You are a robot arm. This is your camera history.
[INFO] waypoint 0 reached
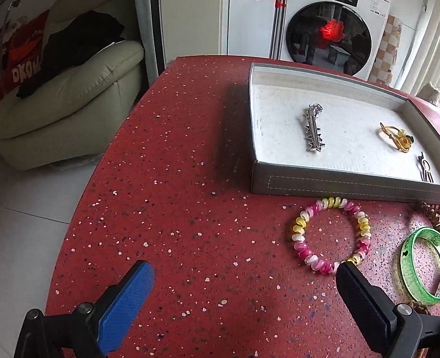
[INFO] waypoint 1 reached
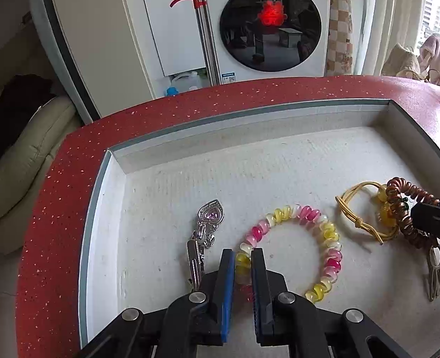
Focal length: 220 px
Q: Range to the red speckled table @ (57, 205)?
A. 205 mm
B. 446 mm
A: A.
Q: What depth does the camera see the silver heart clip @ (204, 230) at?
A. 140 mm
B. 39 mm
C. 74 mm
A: A.
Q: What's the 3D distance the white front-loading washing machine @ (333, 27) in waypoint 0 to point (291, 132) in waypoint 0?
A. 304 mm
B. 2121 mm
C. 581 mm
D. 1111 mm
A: D.
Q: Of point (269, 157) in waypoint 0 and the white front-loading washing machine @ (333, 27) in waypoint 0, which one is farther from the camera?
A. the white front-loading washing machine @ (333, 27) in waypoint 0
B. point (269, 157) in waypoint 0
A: A.
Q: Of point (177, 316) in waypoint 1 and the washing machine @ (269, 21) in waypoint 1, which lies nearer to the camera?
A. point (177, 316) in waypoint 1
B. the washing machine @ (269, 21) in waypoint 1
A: A.
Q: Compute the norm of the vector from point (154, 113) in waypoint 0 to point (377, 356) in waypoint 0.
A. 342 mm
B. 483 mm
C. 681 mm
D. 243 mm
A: A.
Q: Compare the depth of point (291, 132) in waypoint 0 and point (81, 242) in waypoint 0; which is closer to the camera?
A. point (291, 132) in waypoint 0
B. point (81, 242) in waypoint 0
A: B.
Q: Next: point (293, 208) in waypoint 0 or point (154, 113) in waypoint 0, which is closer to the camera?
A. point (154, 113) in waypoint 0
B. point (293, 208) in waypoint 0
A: B.
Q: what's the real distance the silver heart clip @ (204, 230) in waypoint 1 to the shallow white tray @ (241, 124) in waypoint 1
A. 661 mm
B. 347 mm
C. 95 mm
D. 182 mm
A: C.
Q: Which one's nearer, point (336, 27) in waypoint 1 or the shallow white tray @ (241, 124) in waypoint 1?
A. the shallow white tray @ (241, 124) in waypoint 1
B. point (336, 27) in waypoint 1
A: A.
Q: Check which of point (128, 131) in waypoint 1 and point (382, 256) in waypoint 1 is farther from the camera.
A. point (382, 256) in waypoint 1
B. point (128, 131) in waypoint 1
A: B.
